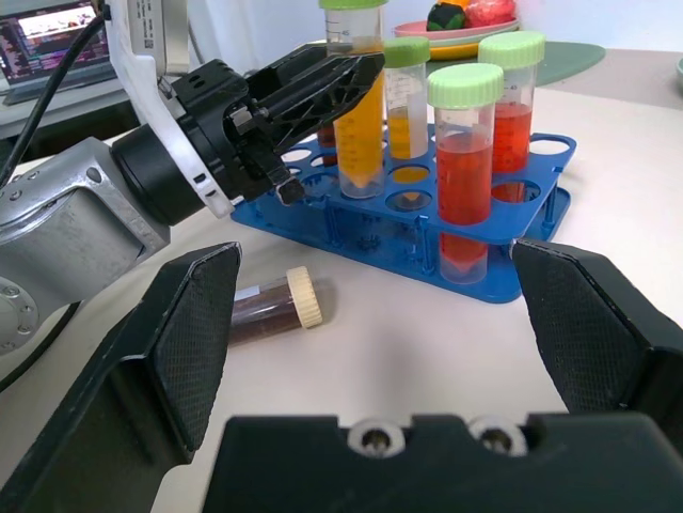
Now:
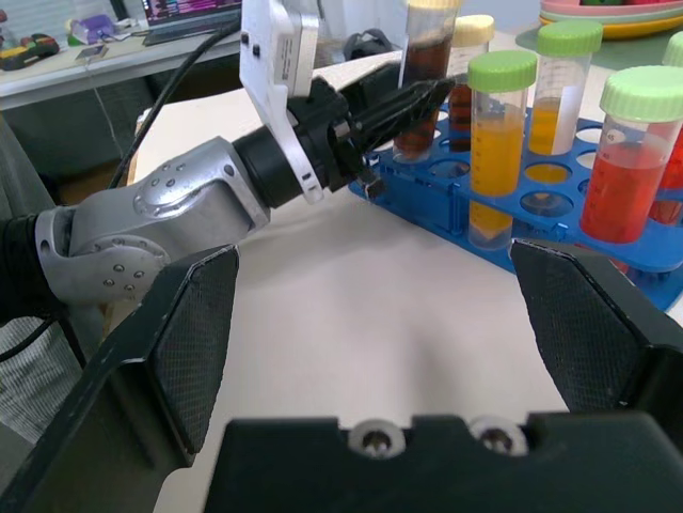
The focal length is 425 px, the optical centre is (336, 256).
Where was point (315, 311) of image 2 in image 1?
hidden
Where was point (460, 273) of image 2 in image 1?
[347, 281]
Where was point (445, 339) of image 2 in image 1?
[337, 347]
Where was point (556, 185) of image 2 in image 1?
[418, 184]
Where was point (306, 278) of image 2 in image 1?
hidden
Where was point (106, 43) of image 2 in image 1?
out of view
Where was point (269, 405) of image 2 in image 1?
hidden
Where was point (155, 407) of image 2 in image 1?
on the gripper
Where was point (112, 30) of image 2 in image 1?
out of view
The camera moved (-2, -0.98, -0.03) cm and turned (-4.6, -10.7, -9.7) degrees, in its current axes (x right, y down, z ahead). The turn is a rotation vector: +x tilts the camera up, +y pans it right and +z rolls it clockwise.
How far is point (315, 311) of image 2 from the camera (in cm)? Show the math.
In image 1: hidden, so can't triangulate
Estimated depth ≈ 22.9 cm
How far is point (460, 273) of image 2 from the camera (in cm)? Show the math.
In image 1: (347, 281)
Lens distortion: small
Corrected for the turn = (347, 281) rotated by (4.6, 10.7, 9.7) degrees = (426, 255)
Parallax in x = 426 - 460 = -34 px
Pixels from centre = 426 - 336 = 90 px
Depth = (focal length · move right - pixels from centre · move ahead) / parallax = (425 · (-2) - 90 · (-0.03)) / (-34) = (-850 - (-2.7)) / (-34) = -847.3 / (-34) = 24.9 cm
